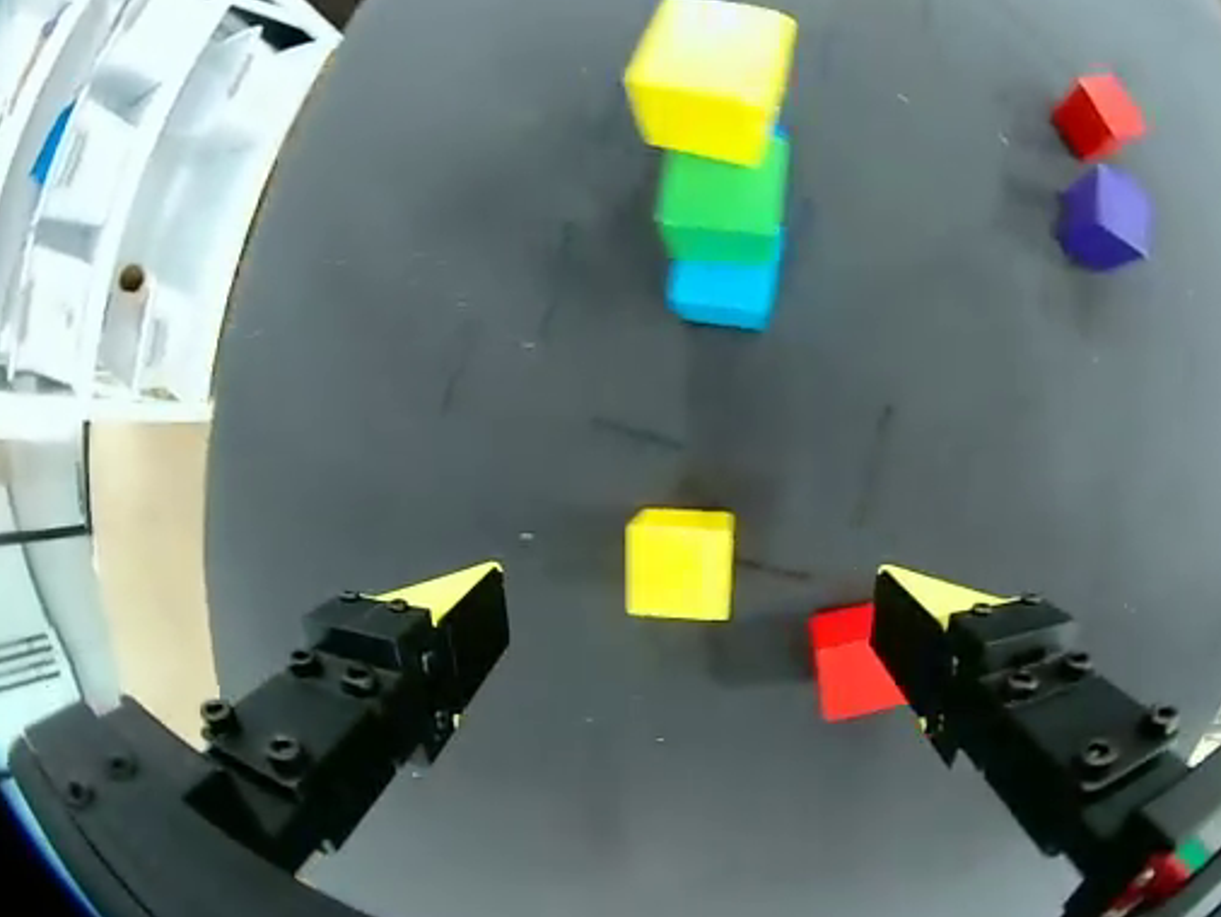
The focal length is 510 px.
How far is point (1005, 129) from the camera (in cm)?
17.3
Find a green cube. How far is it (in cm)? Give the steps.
Location: (720, 208)
Endpoints: (659, 197), (783, 197)
Size in pixels = 783 - 659 = 124 px
True size ≈ 3.1 cm
Depth = focal length × true size / size in pixels = 510 × 3.1 / 124 = 12.8 cm
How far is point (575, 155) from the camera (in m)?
0.190
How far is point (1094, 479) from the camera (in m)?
0.161
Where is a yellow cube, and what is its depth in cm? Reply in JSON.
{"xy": [708, 63], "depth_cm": 9.5}
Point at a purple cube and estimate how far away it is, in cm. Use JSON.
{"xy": [1106, 208], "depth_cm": 13.8}
